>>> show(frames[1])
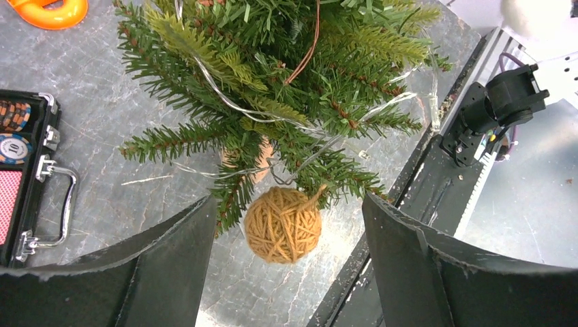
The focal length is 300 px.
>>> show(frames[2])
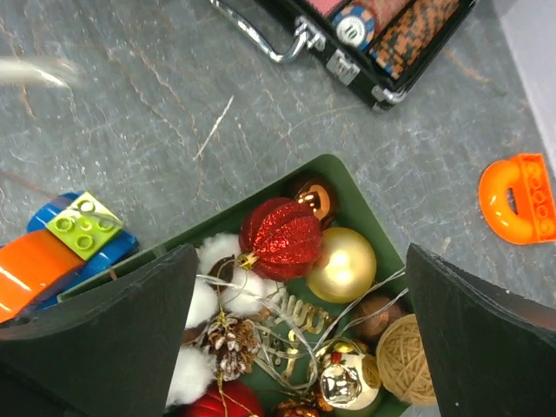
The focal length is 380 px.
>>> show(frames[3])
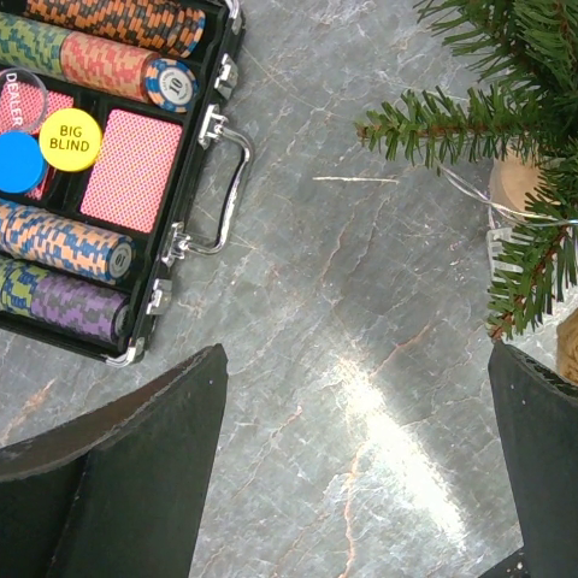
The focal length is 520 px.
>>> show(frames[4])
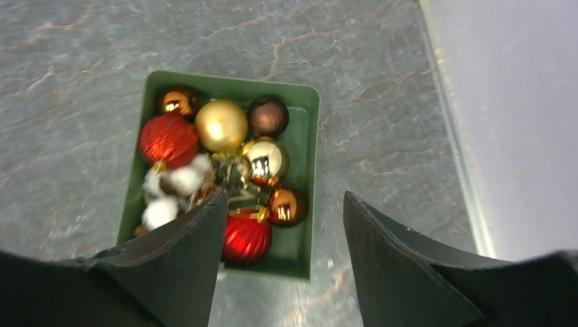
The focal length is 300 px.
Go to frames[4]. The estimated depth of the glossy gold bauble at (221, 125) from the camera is 30.7 cm.
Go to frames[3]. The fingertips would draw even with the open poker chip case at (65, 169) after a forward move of 26.1 cm.
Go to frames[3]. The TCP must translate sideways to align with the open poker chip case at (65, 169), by 23.9 cm to the left.
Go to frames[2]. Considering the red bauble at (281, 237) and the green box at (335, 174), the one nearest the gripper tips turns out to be the red bauble.
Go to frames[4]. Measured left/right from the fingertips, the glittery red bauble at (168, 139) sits 11.3 cm to the left.
